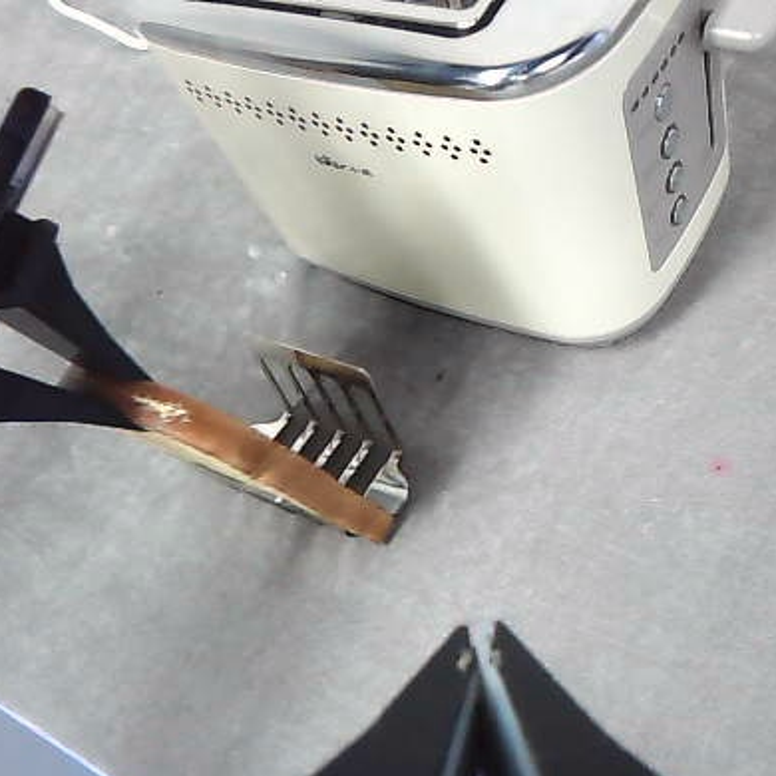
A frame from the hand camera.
I'm aiming for the rack at 337,440: left or right from here?
left
Do you know how far the fingertips are from the toaster at 466,168? I need it in cm.
28.9
Forward gap along the approach axis between gripper tips and the rack at 337,440? I need it in cm.
35.8
